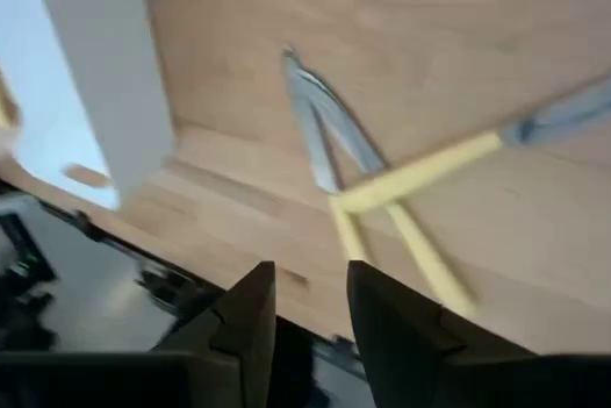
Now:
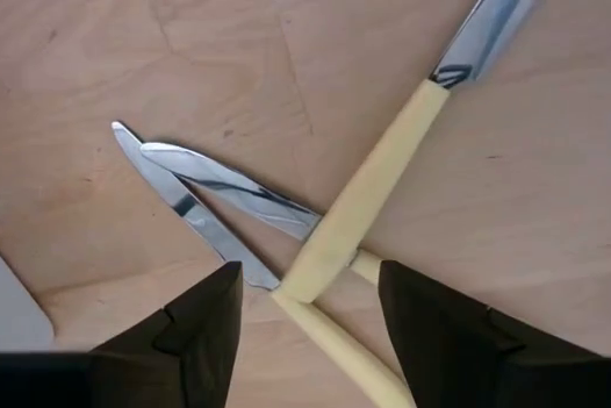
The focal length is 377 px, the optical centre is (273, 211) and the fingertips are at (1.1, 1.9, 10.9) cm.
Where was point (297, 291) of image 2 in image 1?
[346, 203]
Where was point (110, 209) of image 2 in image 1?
[255, 95]
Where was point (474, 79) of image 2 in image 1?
[525, 144]
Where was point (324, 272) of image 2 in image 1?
[368, 202]
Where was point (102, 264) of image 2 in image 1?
[230, 123]
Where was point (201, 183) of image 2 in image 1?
[323, 112]
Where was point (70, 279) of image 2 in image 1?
[204, 121]
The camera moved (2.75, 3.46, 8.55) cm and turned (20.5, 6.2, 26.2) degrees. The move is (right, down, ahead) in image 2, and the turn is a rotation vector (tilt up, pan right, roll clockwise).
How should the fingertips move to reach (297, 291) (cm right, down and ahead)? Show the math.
In image 1: (346, 203)
Lens distortion: small
With the camera's turn undone = (346, 203) rotated by (-20.5, -6.2, -26.2) degrees = (327, 313)
Disparity in x = 327 − 297 = 30 px
Pixels from centre = 327 − 273 = 54 px
Depth = (focal length × move right − pixels from centre × move ahead) / disparity = (377 × 2.75 − 54 × 8.55) / 30 = (1036.75 − 461.7) / 30 = 575.05 / 30 = 19.2 cm
Right of the camera = (x − centre x) × depth / focal length = (297 − 273) × 19.2 / 377 = 1.2 cm
Down from the camera = (y − centre y) × depth / focal length = (291 − 211) × 19.2 / 377 = 4.1 cm
From the fingertips = (right, down, depth) − fingertips = (1.2, 4.1, 19.2) − (1.1, 1.9, 10.9) = (0.1, 2.2, 8.3) cm
Would the fingertips close on that exact spot? no
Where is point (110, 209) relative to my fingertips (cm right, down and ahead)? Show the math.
In image 1: (255, 95)
Lens distortion: small
With the camera's turn undone = (255, 95) rotated by (-20.5, -6.2, -26.2) degrees = (198, 257)
Disparity in x = 198 − 110 = 88 px
Pixels from centre = 198 − 273 = -75 px
Depth = (focal length × move right − pixels from centre × move ahead) / disparity = (377 × 2.75 − (-75) × 8.55) / 88 = (1036.75 − (-641.25)) / 88 = 1678 / 88 = 19.1 cm
Right of the camera = (x − centre x) × depth / focal length = (110 − 273) × 19.1 / 377 = -8.3 cm
Down from the camera = (y − centre y) × depth / focal length = (209 − 211) × 19.1 / 377 = -0.1 cm
From the fingertips = (right, down, depth) − fingertips = (-8.3, -0.1, 19.1) − (1.1, 1.9, 10.9) = (-9.4, -2.0, 8.2) cm
Would the fingertips close on that exact spot? no
